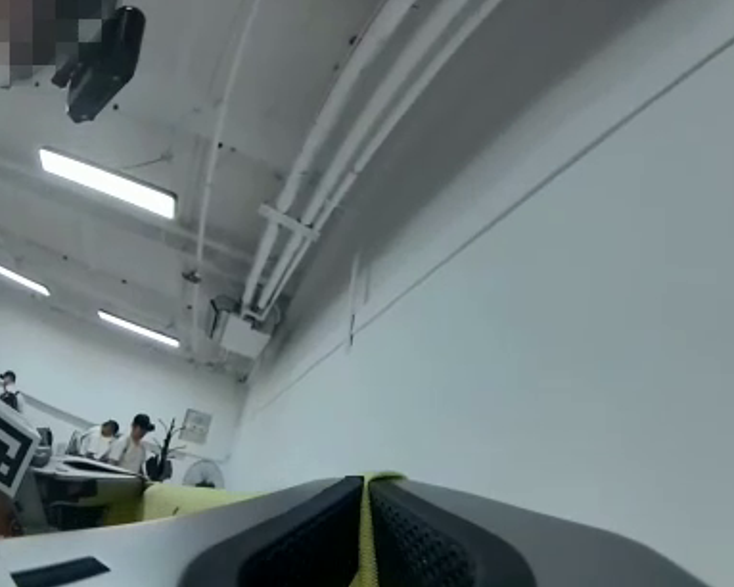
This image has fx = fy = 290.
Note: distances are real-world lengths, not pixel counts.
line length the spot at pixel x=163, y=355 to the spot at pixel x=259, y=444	2.97 meters
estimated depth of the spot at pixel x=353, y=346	1.44 meters
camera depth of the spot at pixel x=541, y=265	0.64 meters
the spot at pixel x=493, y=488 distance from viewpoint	0.49 meters
